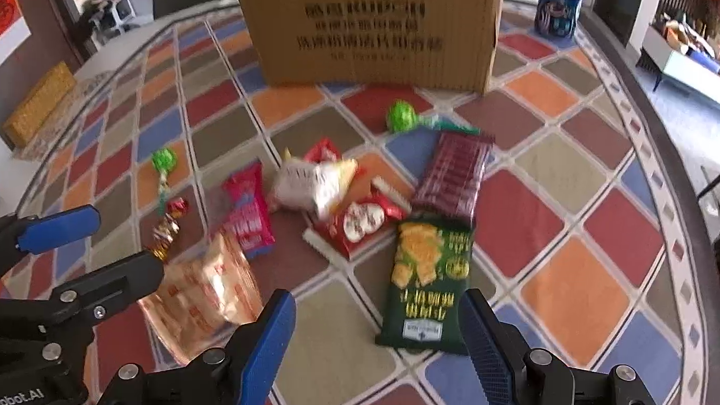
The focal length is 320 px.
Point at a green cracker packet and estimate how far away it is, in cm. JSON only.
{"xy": [430, 270], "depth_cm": 17.9}
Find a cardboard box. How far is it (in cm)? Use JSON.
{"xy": [387, 2], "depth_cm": 21.5}
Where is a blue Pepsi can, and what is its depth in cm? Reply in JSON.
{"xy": [558, 0], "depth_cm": 30.1}
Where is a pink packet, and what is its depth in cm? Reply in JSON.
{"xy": [248, 219], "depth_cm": 20.3}
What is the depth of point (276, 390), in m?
0.154
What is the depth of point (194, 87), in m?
0.348
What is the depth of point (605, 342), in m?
0.149
